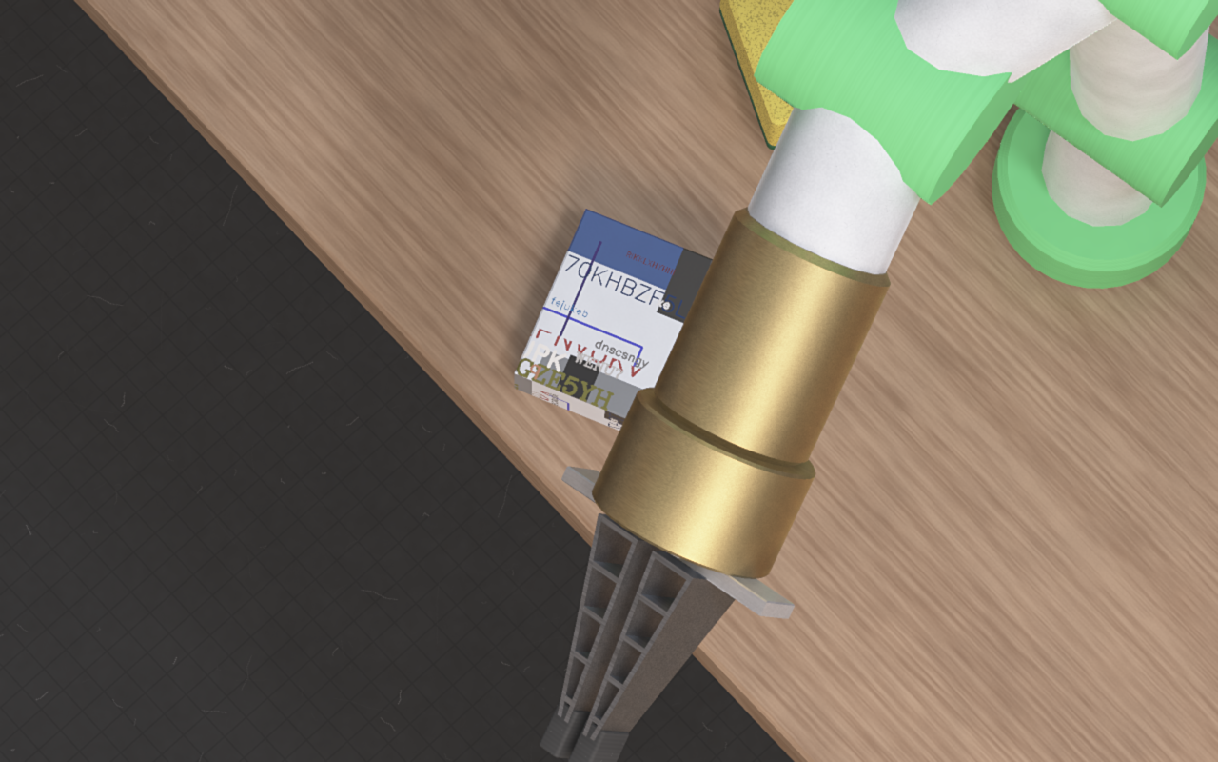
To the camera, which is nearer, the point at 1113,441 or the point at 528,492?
the point at 1113,441

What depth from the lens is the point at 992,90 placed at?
1607 millimetres

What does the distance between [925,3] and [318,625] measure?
1.449 m

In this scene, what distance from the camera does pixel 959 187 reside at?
2.086 m

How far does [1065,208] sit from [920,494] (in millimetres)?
140

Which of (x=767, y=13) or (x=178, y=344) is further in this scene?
(x=178, y=344)

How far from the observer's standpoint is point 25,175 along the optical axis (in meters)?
3.068

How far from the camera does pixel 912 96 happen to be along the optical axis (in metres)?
1.611

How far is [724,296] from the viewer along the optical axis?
1644mm

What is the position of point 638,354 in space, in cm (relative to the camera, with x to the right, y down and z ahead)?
(1.3, -1.1, 203.6)

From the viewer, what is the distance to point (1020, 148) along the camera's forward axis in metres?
2.055

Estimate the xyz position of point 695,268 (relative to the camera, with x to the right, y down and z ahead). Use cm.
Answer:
(3.8, -4.9, 204.7)

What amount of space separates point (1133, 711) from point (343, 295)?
1115 millimetres

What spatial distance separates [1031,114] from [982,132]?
307 millimetres

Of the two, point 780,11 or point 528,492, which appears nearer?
point 780,11

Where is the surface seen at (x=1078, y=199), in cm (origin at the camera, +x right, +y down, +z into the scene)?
(20.2, -7.8, 202.1)

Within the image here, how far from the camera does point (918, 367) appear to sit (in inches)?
81.29

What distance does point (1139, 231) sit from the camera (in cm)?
204.6

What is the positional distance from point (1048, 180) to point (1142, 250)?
0.051m

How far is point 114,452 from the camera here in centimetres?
302.1

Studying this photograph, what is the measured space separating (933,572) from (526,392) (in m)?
0.194
